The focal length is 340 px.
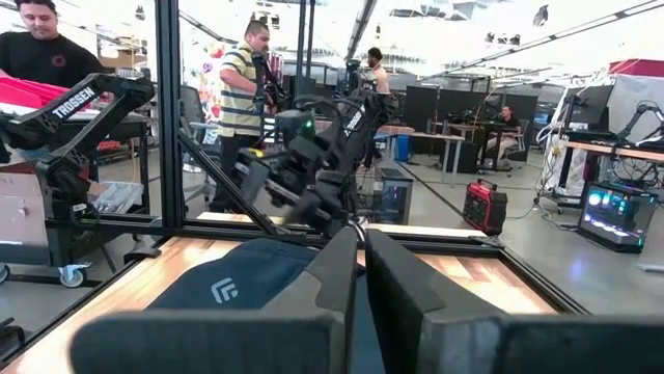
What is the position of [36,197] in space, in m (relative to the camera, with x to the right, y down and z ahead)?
(-1.459, 0.064, 1.658)

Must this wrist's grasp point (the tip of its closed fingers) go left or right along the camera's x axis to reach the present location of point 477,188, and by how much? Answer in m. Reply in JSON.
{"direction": "right", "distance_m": 1.372}

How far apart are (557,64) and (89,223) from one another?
18.581 feet

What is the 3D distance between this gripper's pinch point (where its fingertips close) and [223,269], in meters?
0.323

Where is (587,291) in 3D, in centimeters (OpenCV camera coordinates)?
(169.5, 70.0, 220.3)

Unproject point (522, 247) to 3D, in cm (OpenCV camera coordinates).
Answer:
(164.5, 53.7, 287.6)

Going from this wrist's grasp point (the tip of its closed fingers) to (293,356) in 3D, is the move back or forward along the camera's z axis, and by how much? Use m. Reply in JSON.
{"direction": "back", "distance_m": 0.074}

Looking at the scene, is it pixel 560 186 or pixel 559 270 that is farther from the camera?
pixel 560 186

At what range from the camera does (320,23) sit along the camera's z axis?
14.822 ft

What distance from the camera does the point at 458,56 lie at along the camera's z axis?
4.814 m

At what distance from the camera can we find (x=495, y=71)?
190.30 inches

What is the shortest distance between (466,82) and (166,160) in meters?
4.973

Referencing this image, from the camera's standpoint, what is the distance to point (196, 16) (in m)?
4.408

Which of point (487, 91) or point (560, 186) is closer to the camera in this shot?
point (560, 186)

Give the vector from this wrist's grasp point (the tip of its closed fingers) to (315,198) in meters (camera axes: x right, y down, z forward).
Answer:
(-0.034, 0.004, 0.436)

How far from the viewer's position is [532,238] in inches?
122.68

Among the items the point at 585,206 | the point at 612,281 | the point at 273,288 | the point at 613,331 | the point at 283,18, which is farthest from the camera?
the point at 283,18

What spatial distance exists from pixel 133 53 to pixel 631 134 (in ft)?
18.649

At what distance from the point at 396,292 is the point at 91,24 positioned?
5382mm

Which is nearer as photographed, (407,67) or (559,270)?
(559,270)

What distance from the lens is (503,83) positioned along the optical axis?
15.794 ft

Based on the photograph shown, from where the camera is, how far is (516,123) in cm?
481.0

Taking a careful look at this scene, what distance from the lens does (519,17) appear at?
4.618 metres

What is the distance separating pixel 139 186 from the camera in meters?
2.398

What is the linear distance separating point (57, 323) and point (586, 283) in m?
2.885

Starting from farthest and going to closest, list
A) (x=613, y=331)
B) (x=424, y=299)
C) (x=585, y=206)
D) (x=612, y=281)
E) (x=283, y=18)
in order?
(x=283, y=18) → (x=585, y=206) → (x=612, y=281) → (x=424, y=299) → (x=613, y=331)

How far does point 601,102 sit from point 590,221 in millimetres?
1289
